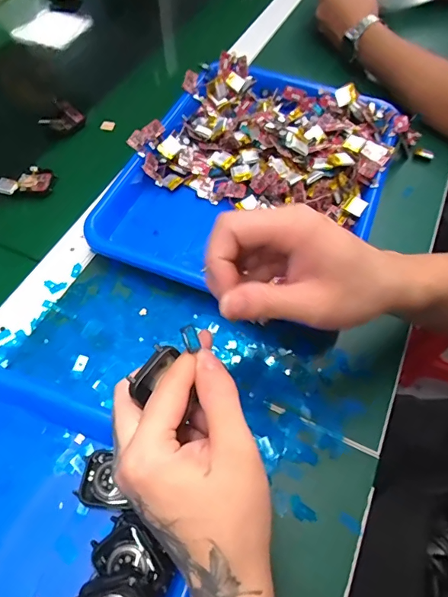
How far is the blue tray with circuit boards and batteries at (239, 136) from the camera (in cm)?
45.7
